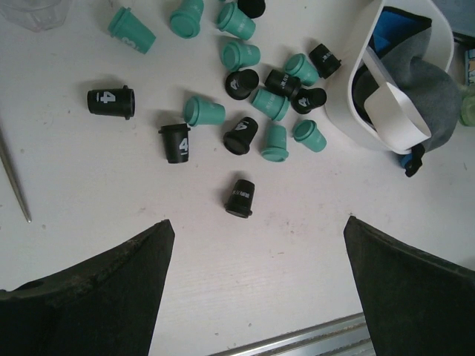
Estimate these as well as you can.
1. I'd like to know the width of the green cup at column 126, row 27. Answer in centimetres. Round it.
3 cm
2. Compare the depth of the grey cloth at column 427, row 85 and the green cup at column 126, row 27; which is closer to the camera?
the green cup
